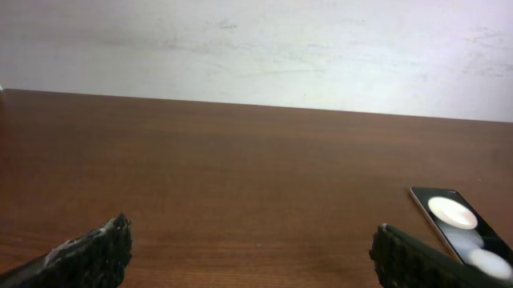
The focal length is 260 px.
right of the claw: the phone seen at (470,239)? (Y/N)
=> Y
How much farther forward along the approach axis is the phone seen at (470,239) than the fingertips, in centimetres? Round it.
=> 16
